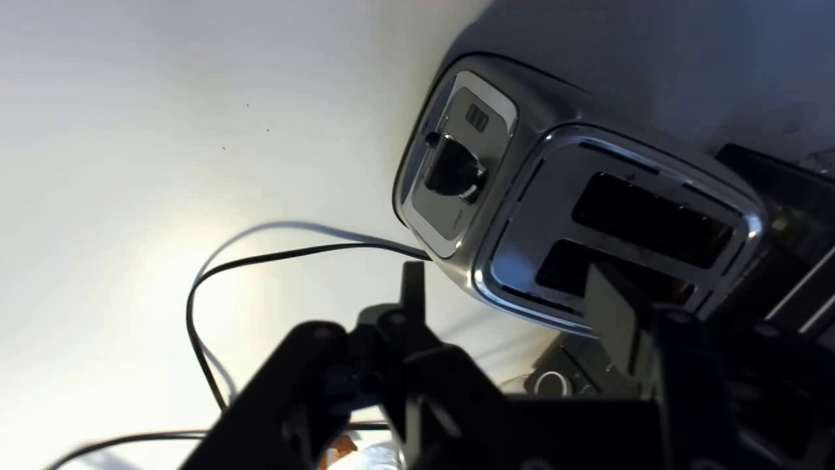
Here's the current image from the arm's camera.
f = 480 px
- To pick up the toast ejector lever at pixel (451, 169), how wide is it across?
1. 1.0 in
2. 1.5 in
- 2
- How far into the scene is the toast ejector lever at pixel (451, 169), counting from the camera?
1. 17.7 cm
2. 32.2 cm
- 2
